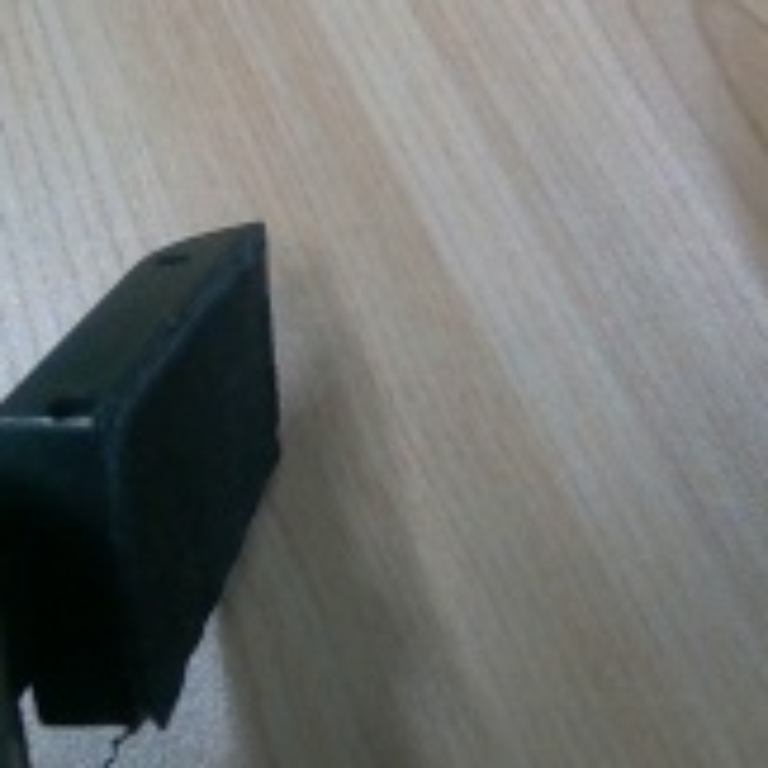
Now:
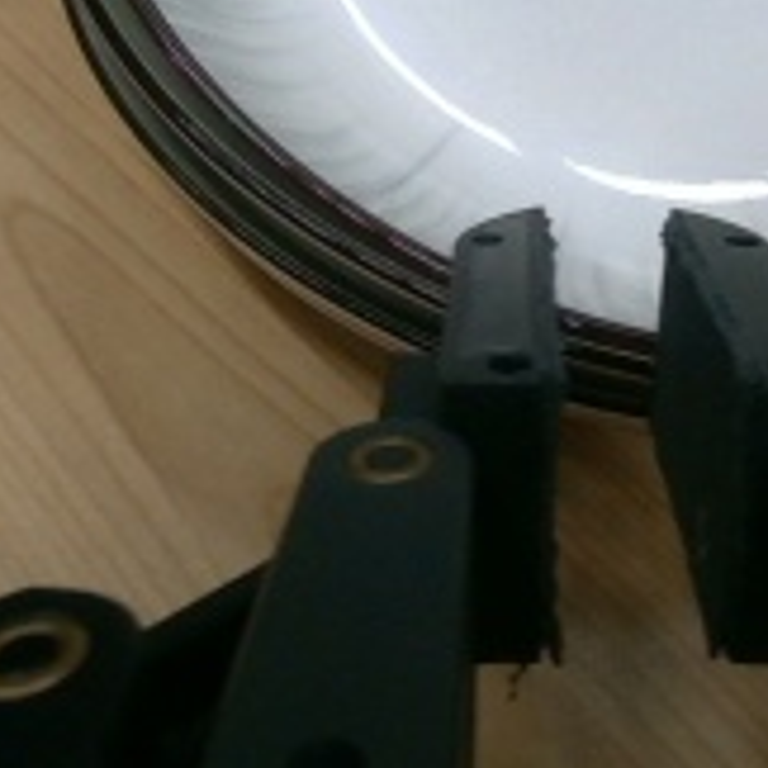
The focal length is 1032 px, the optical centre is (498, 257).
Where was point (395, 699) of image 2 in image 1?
on the gripper
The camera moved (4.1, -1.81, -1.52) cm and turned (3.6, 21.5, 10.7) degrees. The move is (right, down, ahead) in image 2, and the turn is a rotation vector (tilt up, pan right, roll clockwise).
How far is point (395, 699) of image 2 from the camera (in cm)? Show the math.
In image 1: it moves with the camera, so can't triangulate
Depth ≈ 5.2 cm
